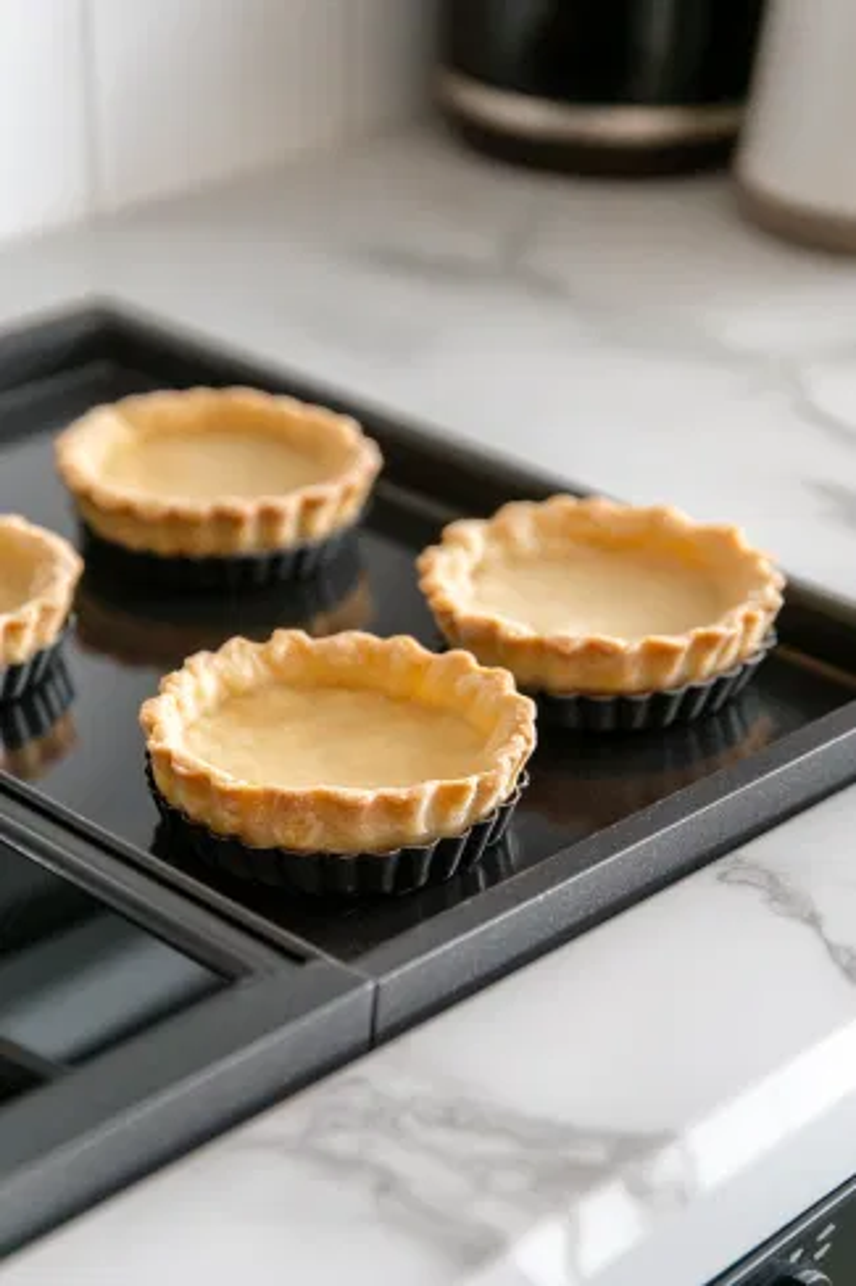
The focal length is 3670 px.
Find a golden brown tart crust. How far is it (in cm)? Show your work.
Position in the image: (325, 799)
Opposite edges: (146, 741), (530, 741)
Size in the image = 530 - 146 = 384 px
Physical size: about 10.7 cm
Distance = focal length * physical size / size in the image = 3670 * 10.7 / 384 = 102.3 cm
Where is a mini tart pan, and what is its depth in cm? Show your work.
Position in the image: (341, 865)
Opposite edges: (167, 841), (483, 857)
Size in the image = sqrt((483 - 167)^2 + (857 - 841)^2) = 316 px
Physical size: about 8.6 cm
Distance = focal length * physical size / size in the image = 3670 * 8.6 / 316 = 99.9 cm
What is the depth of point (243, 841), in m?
0.992
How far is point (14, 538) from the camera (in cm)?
111.5
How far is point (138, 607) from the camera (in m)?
1.149
